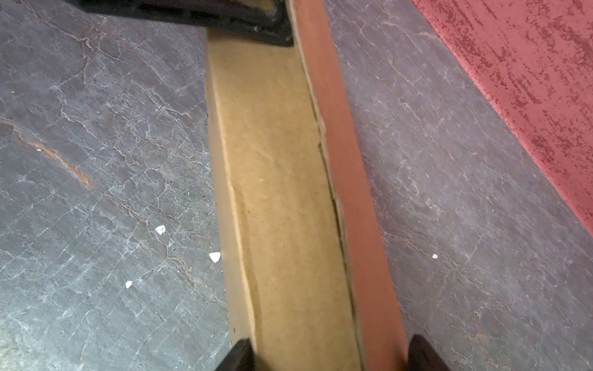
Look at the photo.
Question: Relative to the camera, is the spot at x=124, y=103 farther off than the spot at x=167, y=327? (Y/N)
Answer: Y

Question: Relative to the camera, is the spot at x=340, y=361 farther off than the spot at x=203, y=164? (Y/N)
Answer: N

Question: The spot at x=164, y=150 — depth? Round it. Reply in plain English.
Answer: The camera is separated from the spot at x=164, y=150 by 0.27 meters.

